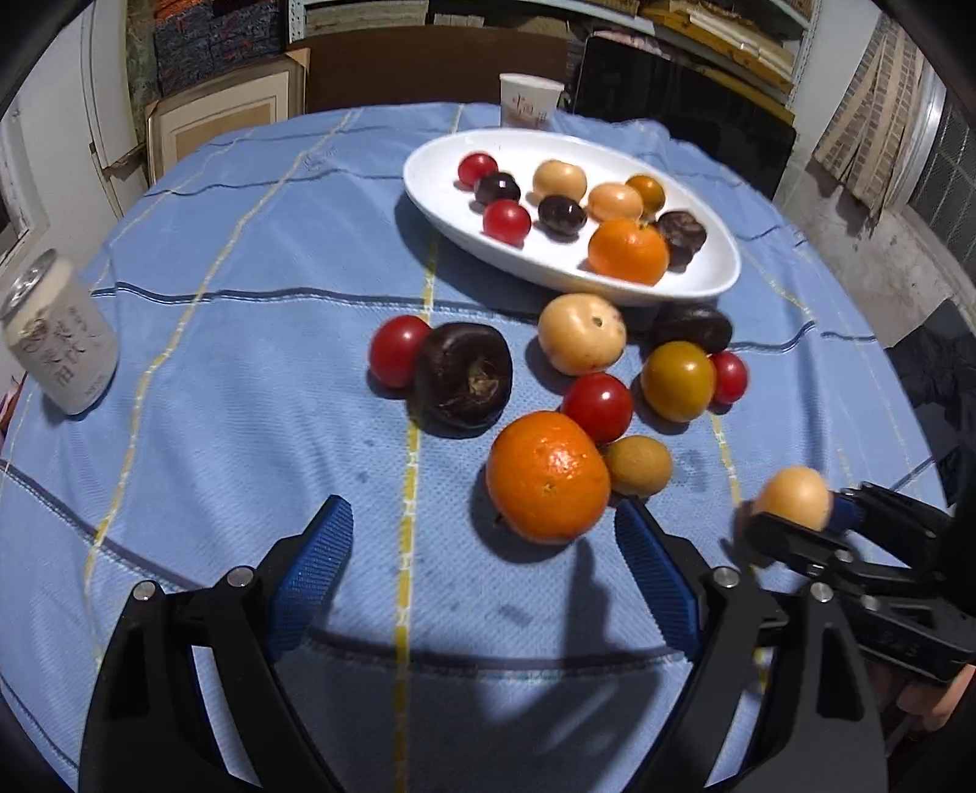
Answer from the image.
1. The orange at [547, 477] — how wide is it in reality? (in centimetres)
3.7 centimetres.
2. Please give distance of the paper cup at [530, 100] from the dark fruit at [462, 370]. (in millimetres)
355 millimetres.
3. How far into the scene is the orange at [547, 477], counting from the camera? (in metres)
0.109 metres.
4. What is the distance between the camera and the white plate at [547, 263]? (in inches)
6.5 inches.
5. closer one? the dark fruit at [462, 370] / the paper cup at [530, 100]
The dark fruit.
